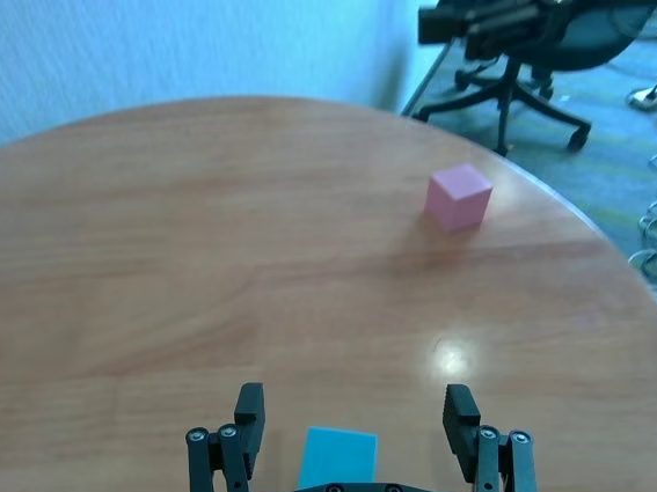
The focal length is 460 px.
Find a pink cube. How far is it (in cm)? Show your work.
Location: (459, 191)
Opposite edges: (426, 206), (491, 187)
Size in pixels = √((491 - 426)² + (206 - 187)²) = 68 px
Actual size ≈ 4.6 cm
Distance from the camera = focal length × actual size / size in pixels = 460 × 4.6 / 68 = 31.1 cm
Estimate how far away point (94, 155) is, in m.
0.39
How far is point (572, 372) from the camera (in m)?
0.24
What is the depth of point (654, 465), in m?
0.21
